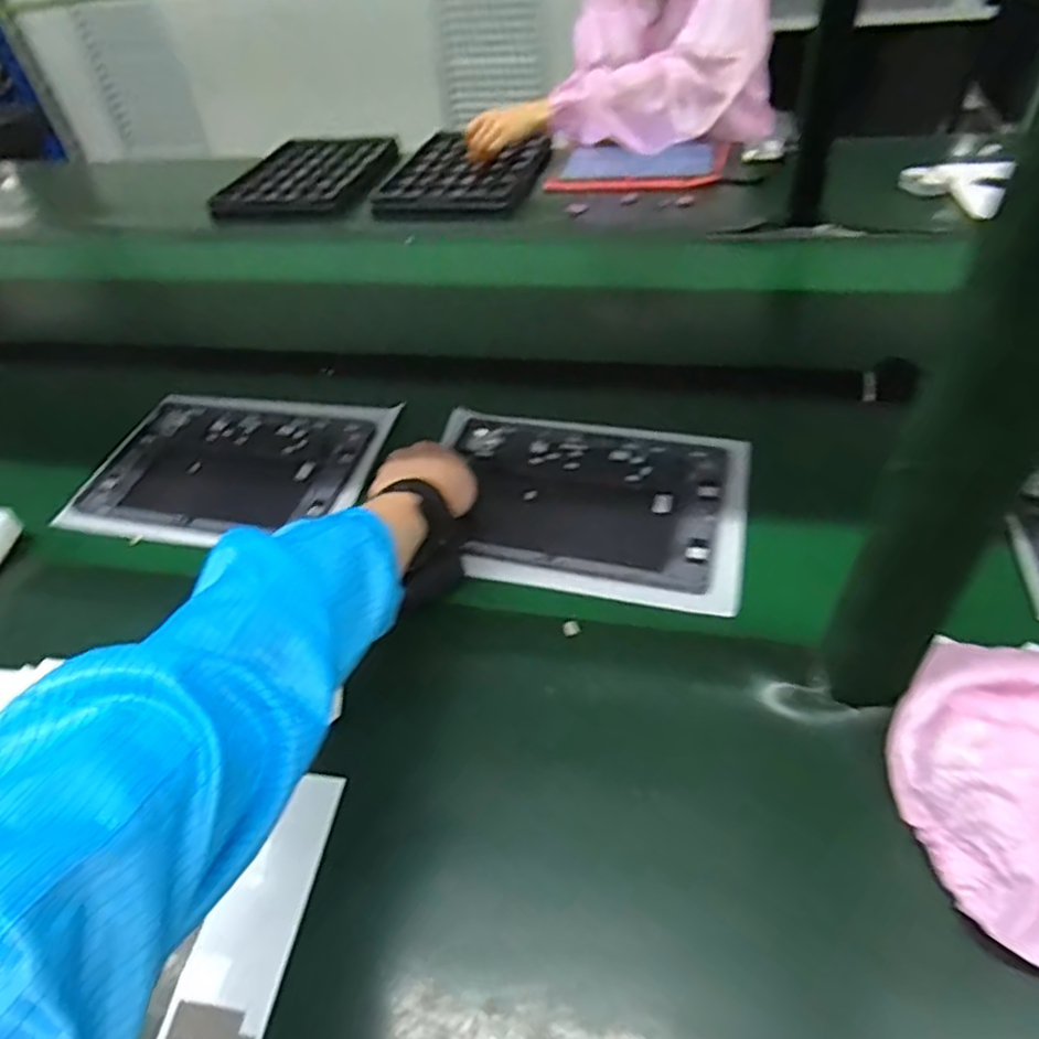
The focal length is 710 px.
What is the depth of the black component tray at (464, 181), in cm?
117.9
